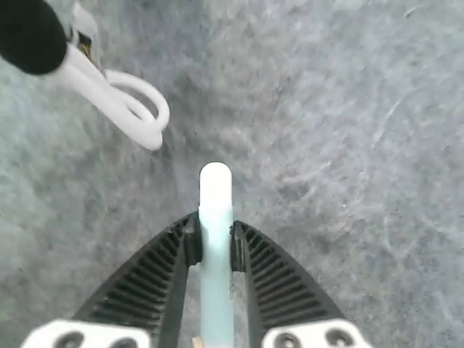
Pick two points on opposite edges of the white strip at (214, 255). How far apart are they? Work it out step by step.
True span ≈ 1.1 cm
Opposite edges: (202, 255), (230, 255)
Span in the image = 230 - 202 = 28 px
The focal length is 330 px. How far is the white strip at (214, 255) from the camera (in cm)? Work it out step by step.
Distance from the camera = focal length × true span / span in the image = 330 × 1.1 / 28 = 13.0 cm
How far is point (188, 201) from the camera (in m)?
0.18
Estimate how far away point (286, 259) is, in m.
0.11
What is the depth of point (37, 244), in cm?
17.5
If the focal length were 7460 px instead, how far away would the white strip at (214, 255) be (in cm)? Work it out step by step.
Distance from the camera = focal length × true span / span in the image = 7460 × 1.1 / 28 = 293.1 cm
